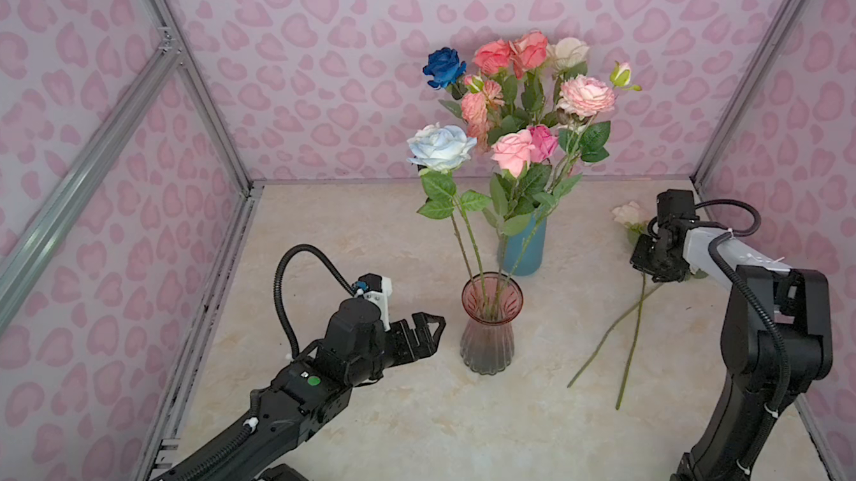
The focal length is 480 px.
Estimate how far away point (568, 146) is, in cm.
68.2
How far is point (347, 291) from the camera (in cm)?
72.8
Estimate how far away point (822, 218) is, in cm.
88.8
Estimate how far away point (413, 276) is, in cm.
105.4
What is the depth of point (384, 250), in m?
1.100
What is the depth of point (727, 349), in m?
0.575
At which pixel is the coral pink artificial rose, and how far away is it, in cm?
(491, 57), 81.4 cm
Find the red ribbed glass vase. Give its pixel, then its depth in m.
(491, 301), 0.823 m
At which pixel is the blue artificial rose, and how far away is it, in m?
(445, 68), 0.793 m
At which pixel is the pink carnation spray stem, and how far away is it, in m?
(477, 105), 0.763 m
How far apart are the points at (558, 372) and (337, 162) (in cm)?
73.4
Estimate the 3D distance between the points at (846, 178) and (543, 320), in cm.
58.9
